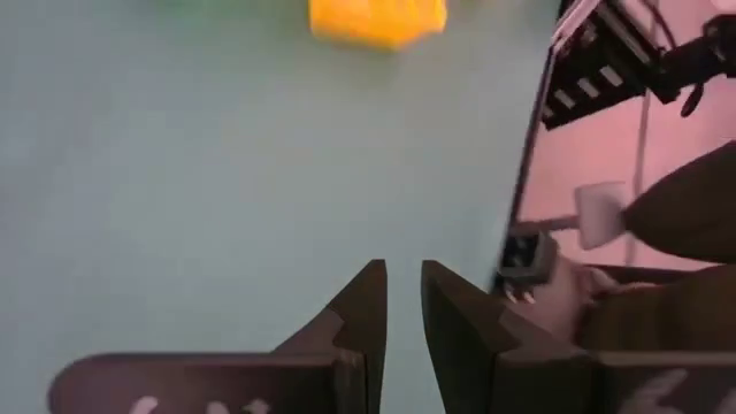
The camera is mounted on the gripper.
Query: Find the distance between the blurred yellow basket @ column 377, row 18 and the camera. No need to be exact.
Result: 31cm
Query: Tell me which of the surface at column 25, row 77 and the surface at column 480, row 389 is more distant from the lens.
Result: the surface at column 25, row 77
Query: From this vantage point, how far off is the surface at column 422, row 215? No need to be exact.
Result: 35cm
